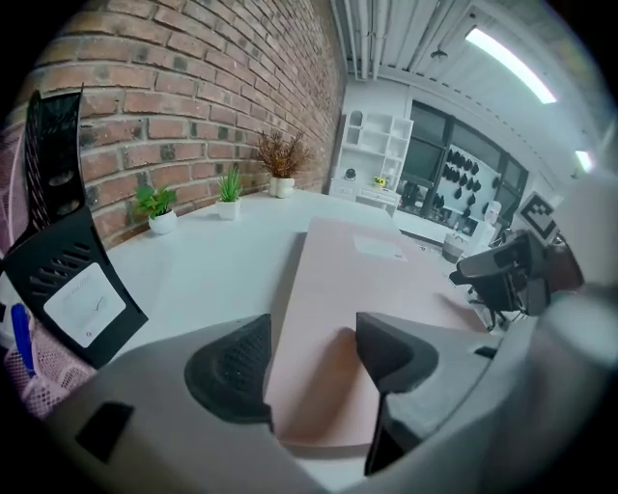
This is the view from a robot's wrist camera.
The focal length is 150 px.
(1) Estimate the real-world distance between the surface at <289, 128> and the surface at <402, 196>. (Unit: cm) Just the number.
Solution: 273
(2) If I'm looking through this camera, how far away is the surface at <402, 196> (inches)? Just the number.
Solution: 102
